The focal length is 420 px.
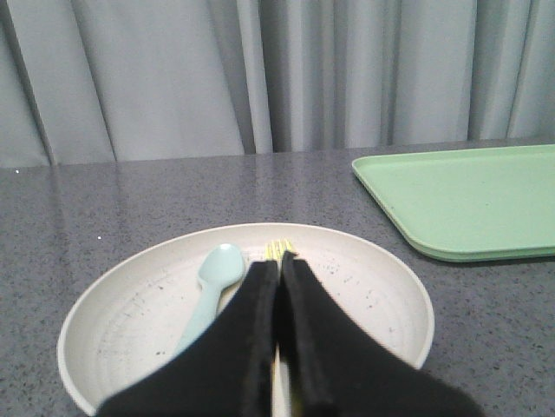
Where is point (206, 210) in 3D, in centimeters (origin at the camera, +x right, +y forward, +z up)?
(-7.5, 44.7, -2.3)

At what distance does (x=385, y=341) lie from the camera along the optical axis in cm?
23.8

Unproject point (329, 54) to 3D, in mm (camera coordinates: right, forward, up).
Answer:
(76, 634, 200)

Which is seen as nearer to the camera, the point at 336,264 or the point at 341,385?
the point at 341,385

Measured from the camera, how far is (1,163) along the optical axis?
2.088 feet

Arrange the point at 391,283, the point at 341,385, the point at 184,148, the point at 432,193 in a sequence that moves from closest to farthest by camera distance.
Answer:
1. the point at 341,385
2. the point at 391,283
3. the point at 432,193
4. the point at 184,148

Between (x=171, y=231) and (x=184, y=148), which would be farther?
(x=184, y=148)

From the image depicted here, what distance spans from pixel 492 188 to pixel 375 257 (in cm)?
23.5

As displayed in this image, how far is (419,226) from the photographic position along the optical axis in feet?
1.242

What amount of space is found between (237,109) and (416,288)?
0.457 m

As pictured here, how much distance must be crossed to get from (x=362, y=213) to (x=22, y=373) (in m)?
0.299

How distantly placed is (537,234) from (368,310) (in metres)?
0.180

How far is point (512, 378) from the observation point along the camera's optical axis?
213 mm

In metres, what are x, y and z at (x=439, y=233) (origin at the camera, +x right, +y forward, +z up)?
(0.137, 0.364, -0.037)

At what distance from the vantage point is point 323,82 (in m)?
0.648

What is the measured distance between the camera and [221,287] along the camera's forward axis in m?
0.284

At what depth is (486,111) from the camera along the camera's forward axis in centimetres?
67.3

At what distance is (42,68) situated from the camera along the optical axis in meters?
0.584

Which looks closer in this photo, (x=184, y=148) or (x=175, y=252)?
(x=175, y=252)

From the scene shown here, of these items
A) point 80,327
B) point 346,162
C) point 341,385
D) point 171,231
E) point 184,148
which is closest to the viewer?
point 341,385

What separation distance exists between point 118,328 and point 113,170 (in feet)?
1.270

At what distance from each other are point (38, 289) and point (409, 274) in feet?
0.860

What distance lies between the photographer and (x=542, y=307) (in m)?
0.266
